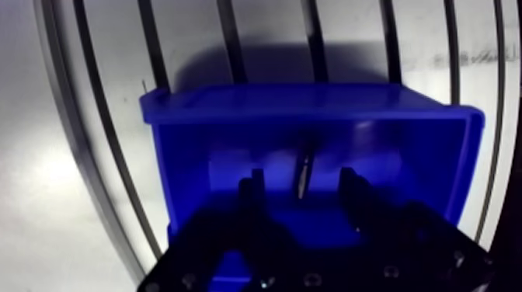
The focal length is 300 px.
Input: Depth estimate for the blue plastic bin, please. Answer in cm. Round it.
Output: 17 centimeters
